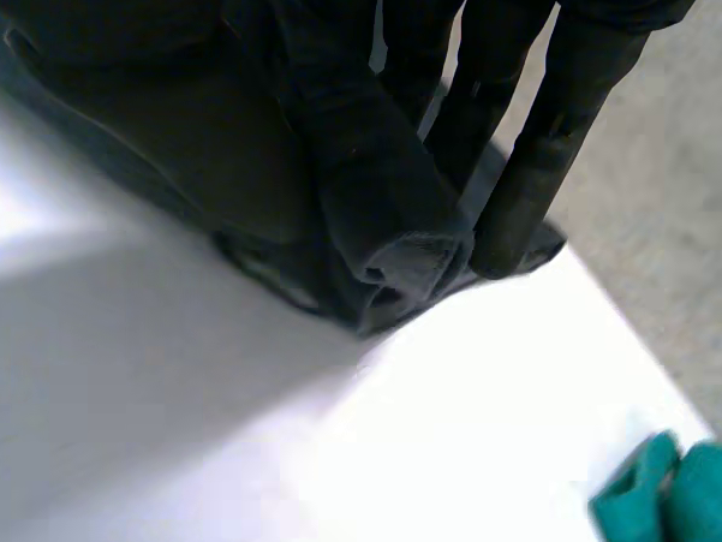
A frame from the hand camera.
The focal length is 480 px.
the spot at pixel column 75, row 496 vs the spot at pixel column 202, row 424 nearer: the spot at pixel column 75, row 496
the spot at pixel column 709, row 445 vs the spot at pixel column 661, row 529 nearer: the spot at pixel column 661, row 529
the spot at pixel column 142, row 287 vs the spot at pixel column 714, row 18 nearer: the spot at pixel column 142, row 287
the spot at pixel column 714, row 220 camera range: 52.5 centimetres
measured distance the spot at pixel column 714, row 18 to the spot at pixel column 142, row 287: 60.2 centimetres
